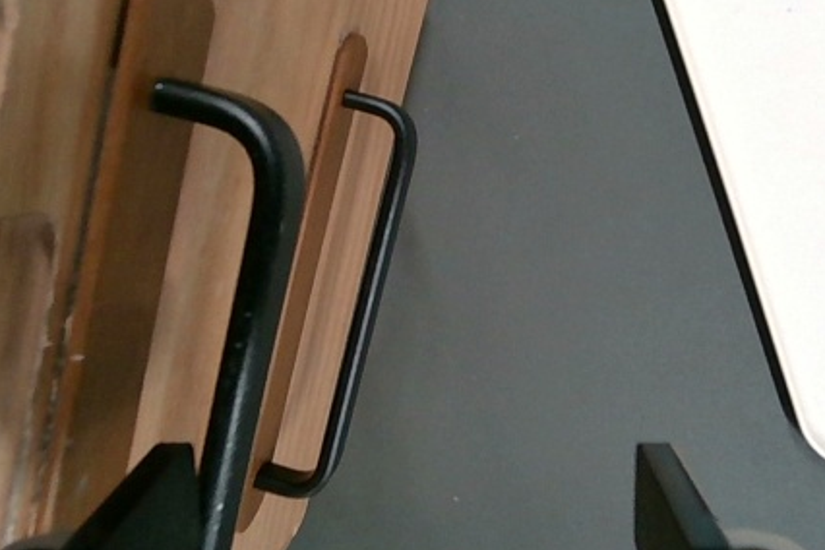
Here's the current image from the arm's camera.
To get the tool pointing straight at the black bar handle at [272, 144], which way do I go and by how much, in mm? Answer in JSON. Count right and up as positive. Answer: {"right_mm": -25, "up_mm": 65}
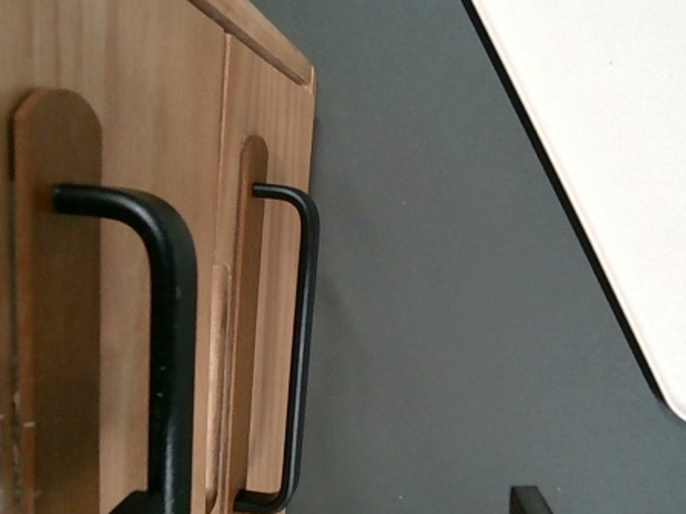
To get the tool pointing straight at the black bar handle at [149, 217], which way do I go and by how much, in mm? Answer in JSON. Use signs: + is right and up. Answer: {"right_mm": -39, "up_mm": 73}
